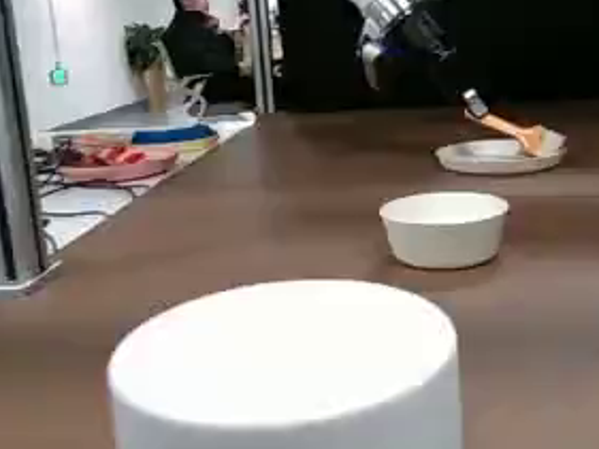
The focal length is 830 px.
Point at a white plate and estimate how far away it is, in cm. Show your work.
Position in the image: (497, 156)
Edge pixels: (441, 165), (566, 148)
Apparent size = sqrt((566 - 441)^2 + (165 - 148)^2) = 126 px
True size ≈ 17.5 cm
Depth = focal length * true size / apparent size = 830 * 17.5 / 126 = 115.3 cm
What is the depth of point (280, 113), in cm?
191.0
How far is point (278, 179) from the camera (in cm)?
118.8
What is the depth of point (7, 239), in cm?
73.9
